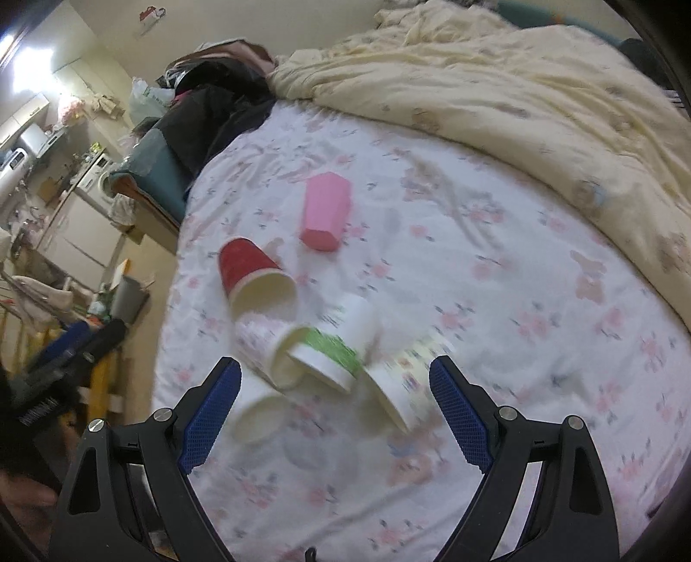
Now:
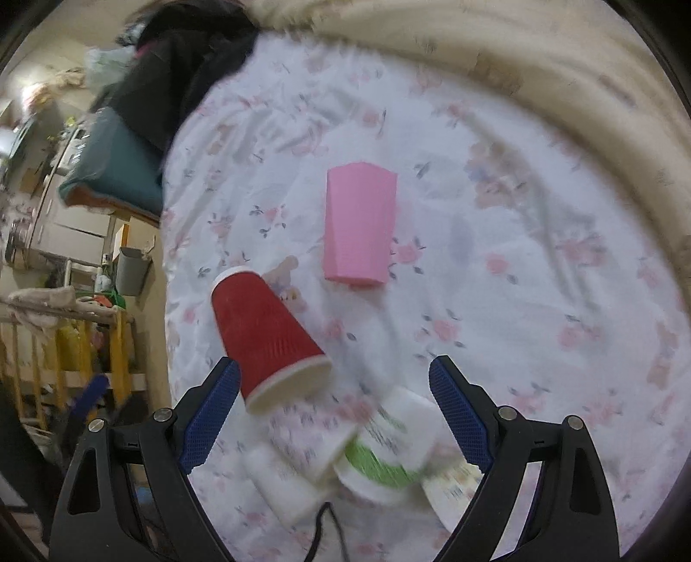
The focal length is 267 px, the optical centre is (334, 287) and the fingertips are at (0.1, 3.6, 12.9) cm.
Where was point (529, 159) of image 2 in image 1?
[443, 167]
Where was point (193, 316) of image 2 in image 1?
[196, 283]
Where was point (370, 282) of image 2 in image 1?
[329, 246]
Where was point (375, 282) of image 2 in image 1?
[332, 245]
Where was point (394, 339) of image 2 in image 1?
[344, 278]
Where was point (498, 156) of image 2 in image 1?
[422, 172]
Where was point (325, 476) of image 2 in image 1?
[279, 364]
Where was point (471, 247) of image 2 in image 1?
[400, 223]
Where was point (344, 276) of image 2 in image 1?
[311, 236]
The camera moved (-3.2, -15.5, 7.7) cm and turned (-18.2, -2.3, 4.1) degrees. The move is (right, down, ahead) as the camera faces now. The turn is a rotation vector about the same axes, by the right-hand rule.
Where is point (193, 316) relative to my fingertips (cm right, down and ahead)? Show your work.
Match in image 1: (196, 283)
Lens distortion: large, but it mostly cancels out here
Without the rotation = (196, 283) rotated by (18.2, 2.3, -4.1) degrees = (200, 206)
Parallax in y = 206 - 316 = -110 px
Pixels from centre = 206 - 287 = -81 px
Depth = (focal length * move down - pixels from centre * move ahead) / parallax = (267 * (-15.5) - (-81) * 7.7) / (-110) = (-4138.5 - (-623.7)) / (-110) = -3514.8 / (-110) = 32.0 cm
Right of the camera: about -19.0 cm
Down from the camera: about 3.8 cm
Offset = (right, down, depth) - fingertips = (-19.0, 3.8, 32.0) - (0.1, 3.6, 12.9) = (-19.1, 0.2, 19.1) cm
Between the fingers? no
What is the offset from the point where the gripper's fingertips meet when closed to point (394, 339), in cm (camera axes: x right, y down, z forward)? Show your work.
Match in image 1: (344, 278)
Lens distortion: small
Without the rotation = (344, 278) rotated by (18.2, 2.3, -4.1) degrees = (352, 188)
Parallax in y = 188 - 339 = -151 px
Pixels from centre = 188 - 287 = -99 px
Depth = (focal length * move down - pixels from centre * move ahead) / parallax = (267 * (-15.5) - (-99) * 7.7) / (-151) = (-4138.5 - (-762.3)) / (-151) = -3376.2 / (-151) = 22.4 cm
Right of the camera: about 5.2 cm
Down from the camera: about 4.5 cm
Offset = (right, down, depth) - fingertips = (5.2, 4.5, 22.4) - (0.1, 3.6, 12.9) = (5.1, 0.9, 9.5) cm
Between the fingers? no
